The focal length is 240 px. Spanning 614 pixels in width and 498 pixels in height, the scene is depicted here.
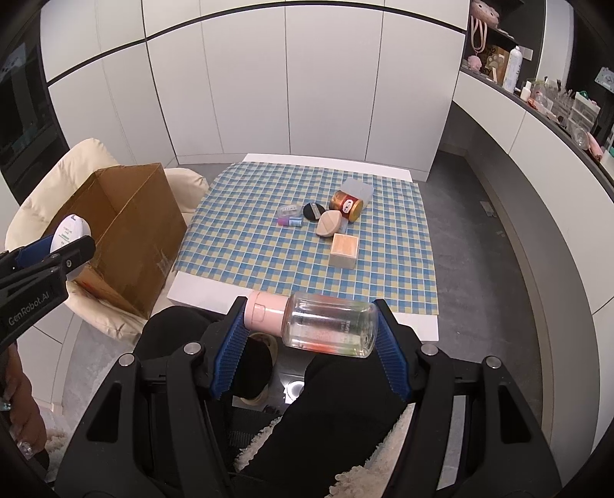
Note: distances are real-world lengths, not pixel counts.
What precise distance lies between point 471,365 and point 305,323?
6.9cm

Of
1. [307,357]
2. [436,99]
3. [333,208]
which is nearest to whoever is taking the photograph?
[333,208]

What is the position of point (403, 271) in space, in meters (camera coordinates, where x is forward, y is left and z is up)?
(0.460, -0.197, -0.058)

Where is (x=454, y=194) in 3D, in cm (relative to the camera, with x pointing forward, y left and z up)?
(133.5, -97.0, 32.5)

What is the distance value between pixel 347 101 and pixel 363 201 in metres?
0.835

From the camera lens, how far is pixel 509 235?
1094 millimetres

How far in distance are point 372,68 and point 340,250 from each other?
1.029 m

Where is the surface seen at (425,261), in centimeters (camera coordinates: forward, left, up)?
(47.5, -25.6, -4.0)

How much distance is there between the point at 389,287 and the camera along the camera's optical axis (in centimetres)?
43.7

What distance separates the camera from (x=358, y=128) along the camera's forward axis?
3.928ft

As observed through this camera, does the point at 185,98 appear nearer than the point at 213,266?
No

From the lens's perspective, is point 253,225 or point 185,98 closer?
point 253,225

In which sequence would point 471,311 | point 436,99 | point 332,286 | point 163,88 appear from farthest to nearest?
point 163,88
point 436,99
point 471,311
point 332,286

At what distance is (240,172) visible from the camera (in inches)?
26.28

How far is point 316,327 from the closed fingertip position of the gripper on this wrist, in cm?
3.6

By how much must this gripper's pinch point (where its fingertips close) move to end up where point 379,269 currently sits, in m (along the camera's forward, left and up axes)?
(0.335, -0.142, -0.016)

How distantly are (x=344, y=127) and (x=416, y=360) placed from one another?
1341 millimetres

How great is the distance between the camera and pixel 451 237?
1101 millimetres

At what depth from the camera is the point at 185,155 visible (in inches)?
58.16

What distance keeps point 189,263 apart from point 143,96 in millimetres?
1292

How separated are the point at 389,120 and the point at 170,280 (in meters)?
1.253

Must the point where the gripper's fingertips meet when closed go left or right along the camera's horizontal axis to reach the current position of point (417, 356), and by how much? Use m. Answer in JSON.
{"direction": "right", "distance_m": 0.037}

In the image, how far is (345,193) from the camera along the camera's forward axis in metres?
0.533

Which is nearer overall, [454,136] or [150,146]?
[150,146]

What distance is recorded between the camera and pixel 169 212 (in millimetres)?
475

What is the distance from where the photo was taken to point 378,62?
876 millimetres

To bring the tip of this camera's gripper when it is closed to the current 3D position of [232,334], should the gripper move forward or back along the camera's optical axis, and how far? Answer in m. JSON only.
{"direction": "back", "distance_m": 0.046}
